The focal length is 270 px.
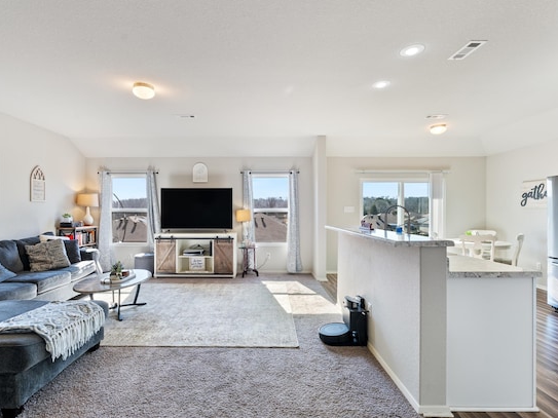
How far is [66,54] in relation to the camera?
2297 mm

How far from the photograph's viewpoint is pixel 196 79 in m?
2.83

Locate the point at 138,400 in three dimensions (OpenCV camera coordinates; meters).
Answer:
(-0.96, 1.30, 1.78)

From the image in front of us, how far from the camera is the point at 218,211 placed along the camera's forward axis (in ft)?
17.8

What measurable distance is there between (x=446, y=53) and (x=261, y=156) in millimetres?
3639

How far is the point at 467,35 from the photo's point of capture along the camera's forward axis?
2250 mm

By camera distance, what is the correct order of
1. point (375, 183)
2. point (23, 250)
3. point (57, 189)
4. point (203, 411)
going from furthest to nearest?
point (375, 183) → point (57, 189) → point (23, 250) → point (203, 411)

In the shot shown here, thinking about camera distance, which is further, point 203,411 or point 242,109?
point 242,109

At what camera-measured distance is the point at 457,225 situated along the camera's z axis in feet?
19.4

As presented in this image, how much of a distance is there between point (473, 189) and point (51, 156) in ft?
26.4

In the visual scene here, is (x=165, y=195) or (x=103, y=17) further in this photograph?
(x=165, y=195)

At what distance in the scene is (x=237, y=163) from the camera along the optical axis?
18.5ft

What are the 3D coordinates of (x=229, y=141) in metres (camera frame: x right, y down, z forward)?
(-0.97, -1.31, 5.26)

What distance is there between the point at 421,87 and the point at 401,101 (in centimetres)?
39

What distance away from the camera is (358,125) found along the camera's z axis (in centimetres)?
459

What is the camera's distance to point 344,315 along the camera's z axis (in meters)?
2.90

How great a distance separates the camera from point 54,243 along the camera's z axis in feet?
12.1

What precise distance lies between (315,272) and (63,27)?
4744 mm

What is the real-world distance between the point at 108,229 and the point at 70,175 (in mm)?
1243

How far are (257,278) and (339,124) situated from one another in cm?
306

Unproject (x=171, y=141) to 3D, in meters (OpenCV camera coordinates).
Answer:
(-2.13, -1.32, 5.23)

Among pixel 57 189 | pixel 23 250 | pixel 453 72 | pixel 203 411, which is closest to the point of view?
pixel 203 411
